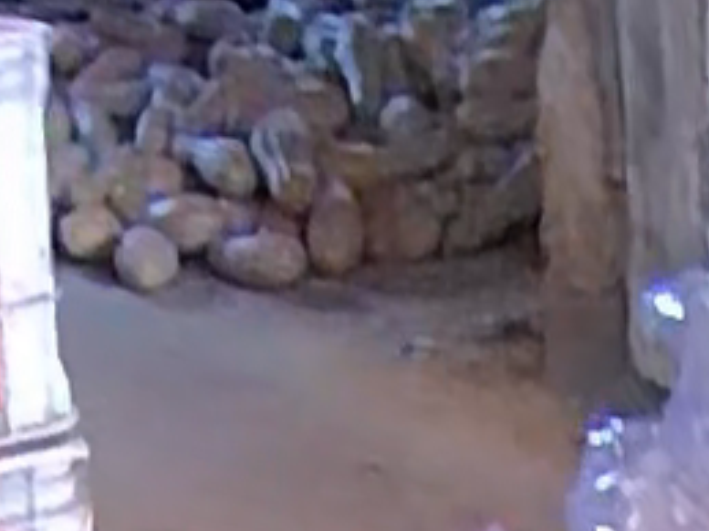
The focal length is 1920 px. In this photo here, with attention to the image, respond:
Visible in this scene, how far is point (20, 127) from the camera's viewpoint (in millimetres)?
1301

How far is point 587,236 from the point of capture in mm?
2857

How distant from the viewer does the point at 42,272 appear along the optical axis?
1325 millimetres

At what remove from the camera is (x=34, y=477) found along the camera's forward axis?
4.205ft

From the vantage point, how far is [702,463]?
2125 millimetres

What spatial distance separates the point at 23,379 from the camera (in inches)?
51.44
